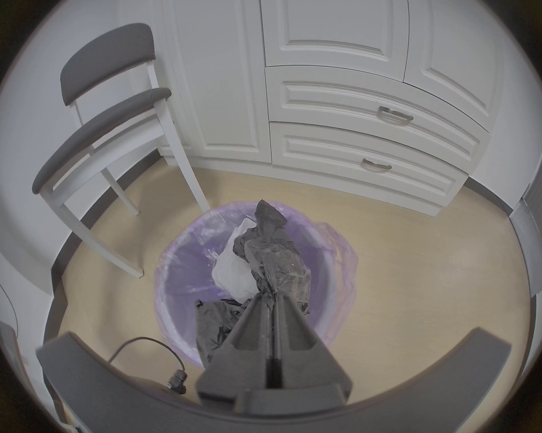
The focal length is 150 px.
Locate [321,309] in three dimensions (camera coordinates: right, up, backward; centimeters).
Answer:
(5.3, -9.9, -13.8)

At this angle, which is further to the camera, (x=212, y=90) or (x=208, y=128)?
(x=208, y=128)

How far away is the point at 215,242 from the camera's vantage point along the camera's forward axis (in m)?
0.228

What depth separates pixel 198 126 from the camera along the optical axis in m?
0.572

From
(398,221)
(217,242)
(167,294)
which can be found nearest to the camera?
(167,294)

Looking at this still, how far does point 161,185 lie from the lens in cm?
73.5

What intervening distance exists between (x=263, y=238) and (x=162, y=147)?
3.389 feet

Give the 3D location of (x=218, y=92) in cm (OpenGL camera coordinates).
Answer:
(-19.3, 45.8, -42.9)

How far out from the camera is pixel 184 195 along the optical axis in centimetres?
65.0

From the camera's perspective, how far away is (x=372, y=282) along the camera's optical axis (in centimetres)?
35.6

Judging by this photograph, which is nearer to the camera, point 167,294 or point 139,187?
point 167,294

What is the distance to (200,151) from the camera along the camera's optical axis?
0.688m

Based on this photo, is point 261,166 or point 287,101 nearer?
point 287,101

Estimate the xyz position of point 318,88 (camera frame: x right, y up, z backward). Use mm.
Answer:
(138, 372, -337)

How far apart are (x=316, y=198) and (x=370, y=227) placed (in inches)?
9.26

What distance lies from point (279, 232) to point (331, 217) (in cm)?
45.6

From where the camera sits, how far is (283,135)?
1.632 ft

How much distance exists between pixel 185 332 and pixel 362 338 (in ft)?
1.286

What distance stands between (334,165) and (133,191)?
1151 mm

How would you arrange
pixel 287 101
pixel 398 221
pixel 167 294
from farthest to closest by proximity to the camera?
1. pixel 398 221
2. pixel 287 101
3. pixel 167 294

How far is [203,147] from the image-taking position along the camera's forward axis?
661 millimetres

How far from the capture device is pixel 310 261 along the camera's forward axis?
0.619ft

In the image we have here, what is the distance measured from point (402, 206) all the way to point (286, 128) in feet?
1.920
